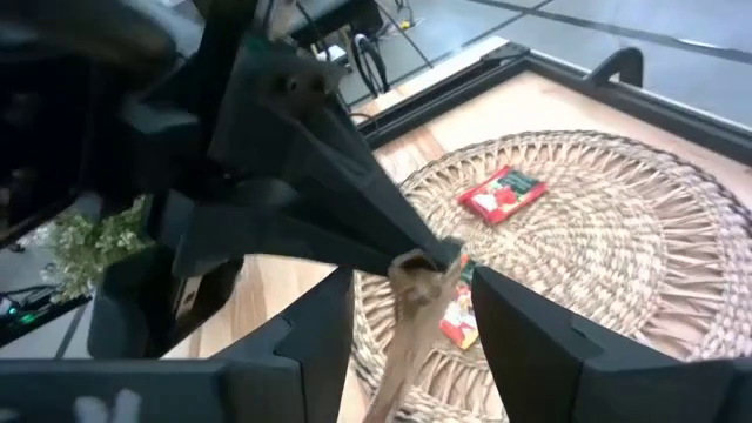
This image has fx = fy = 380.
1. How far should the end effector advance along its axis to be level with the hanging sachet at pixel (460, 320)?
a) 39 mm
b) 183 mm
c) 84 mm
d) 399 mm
b) 183 mm
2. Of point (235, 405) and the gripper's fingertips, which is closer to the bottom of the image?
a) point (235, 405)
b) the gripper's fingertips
a) point (235, 405)
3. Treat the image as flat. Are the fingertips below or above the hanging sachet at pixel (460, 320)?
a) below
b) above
b) above
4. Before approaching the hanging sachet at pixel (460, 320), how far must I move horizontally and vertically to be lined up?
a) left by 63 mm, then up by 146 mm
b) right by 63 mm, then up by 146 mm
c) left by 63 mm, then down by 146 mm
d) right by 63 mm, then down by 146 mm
d) right by 63 mm, then down by 146 mm
